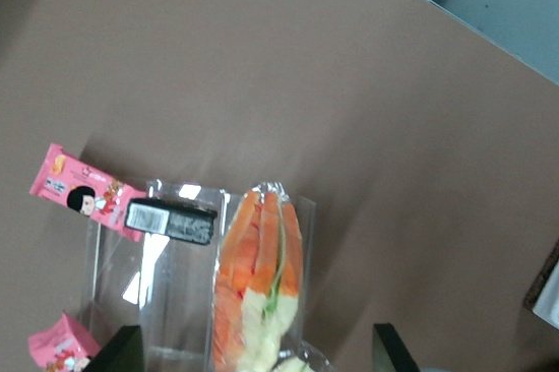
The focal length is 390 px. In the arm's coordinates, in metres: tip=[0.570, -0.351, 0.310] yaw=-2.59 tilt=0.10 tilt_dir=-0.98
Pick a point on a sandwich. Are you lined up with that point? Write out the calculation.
Sandwich: at (262, 286)
Spot straight below the gripper: (269, 287)
Gap right in the image ≈ -0.004 m
Gap up in the image ≈ 0.000 m
Image right, in the arm's axes = (cos(yaw), sin(yaw)) = (cos(-2.59), sin(-2.59)) = (-0.852, -0.524)
Image up, in the arm's axes = (-sin(yaw), cos(yaw)) = (0.524, -0.852)
Move = gap right * image right + gap up * image up = -0.004 * (-0.852, -0.524) + 0.000 * (0.524, -0.852) = (0.003, 0.002) m
Goal = tip + move = (0.570, -0.351) + (0.003, 0.002) = (0.573, -0.349) m
Distance to move = sqrt(0.003^2 + 0.002^2) = 0.004 m
Lined up (within 0.02 m)? 0.004 < 0.02, so yes
